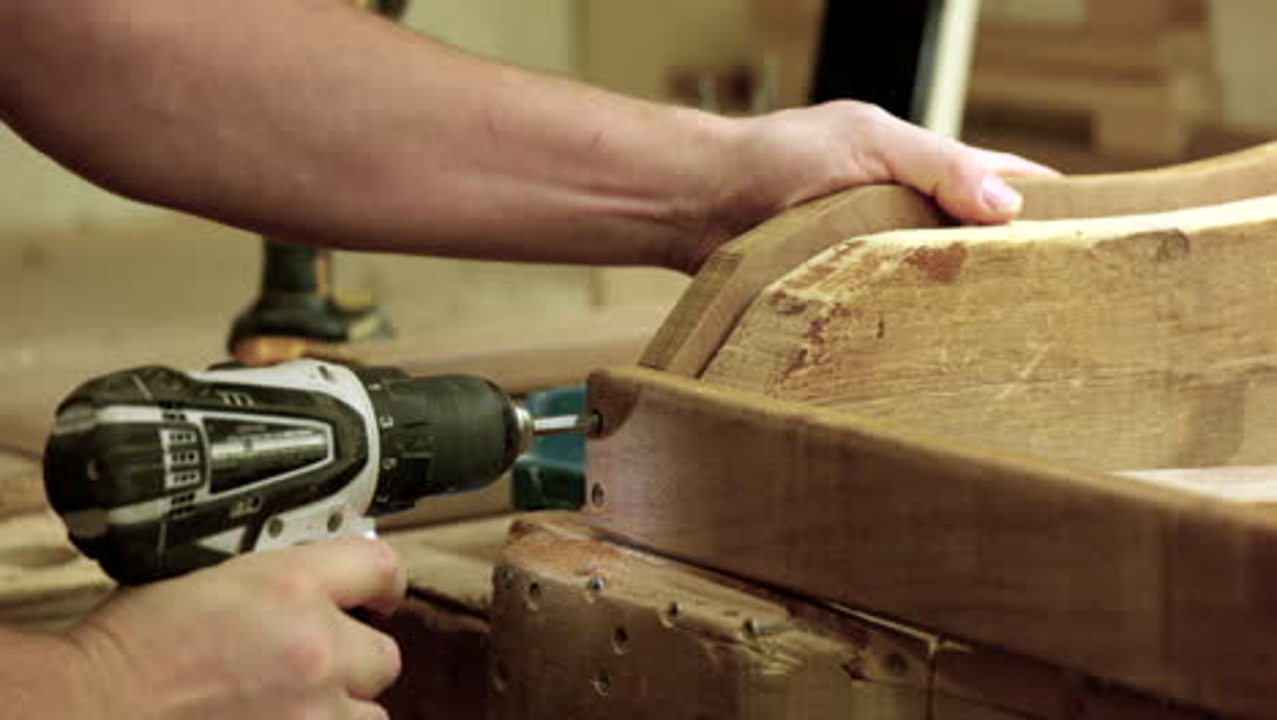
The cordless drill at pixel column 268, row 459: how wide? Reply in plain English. Probably around 0.08 m.
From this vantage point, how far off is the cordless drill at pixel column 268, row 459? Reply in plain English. The depth is 1.21 m.
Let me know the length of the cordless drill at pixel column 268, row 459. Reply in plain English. Estimated 0.23 m.
